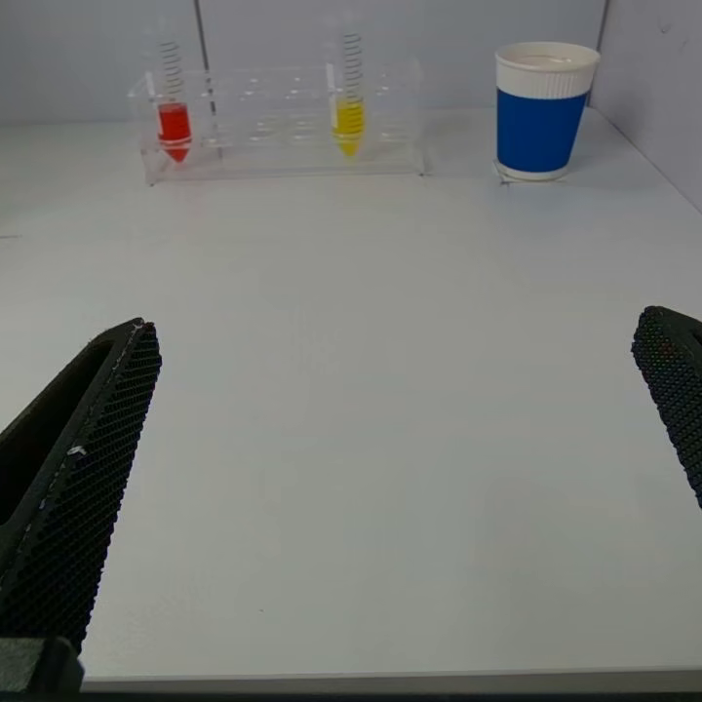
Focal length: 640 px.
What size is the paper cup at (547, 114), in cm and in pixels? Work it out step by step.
True size ≈ 11.0 cm
Opposite edges: (547, 42), (547, 179)
Apparent size = 179 − 42 = 137 px
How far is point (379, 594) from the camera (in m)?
0.233
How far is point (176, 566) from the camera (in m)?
0.245
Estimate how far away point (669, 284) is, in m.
0.392
